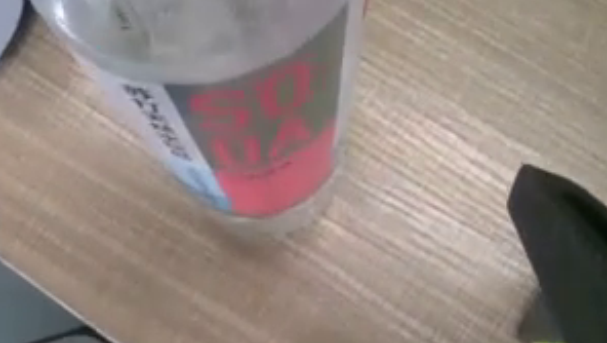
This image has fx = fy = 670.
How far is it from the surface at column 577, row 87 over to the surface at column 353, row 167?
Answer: 3.1 in
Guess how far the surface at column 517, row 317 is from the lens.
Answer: 9.1 in
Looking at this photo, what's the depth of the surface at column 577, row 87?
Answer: 9.8 in
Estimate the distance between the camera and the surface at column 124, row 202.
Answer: 9.6 in
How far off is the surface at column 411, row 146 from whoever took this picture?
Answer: 9.7 in
